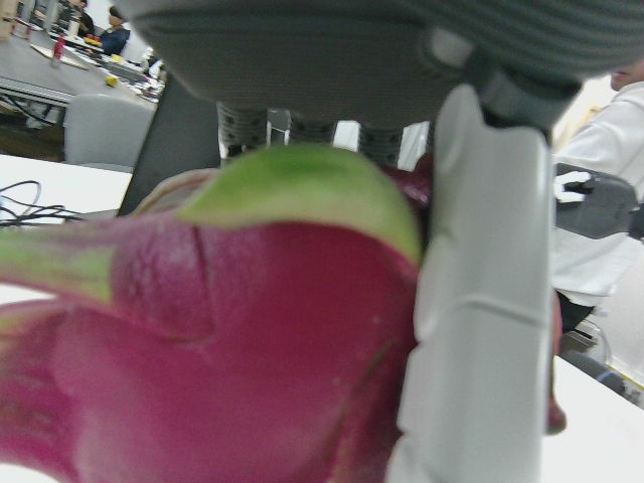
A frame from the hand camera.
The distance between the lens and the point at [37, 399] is 8.8 cm.
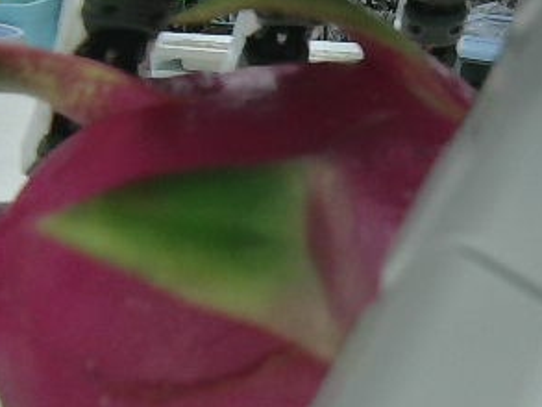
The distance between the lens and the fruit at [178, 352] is 11.6 cm.
